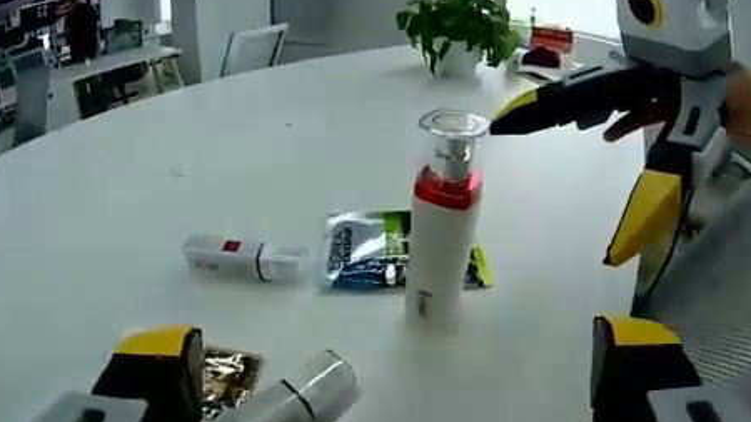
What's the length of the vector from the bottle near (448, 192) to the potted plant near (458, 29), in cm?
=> around 87.4 centimeters
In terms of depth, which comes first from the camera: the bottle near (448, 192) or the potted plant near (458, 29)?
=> the bottle
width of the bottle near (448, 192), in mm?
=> around 41 millimeters
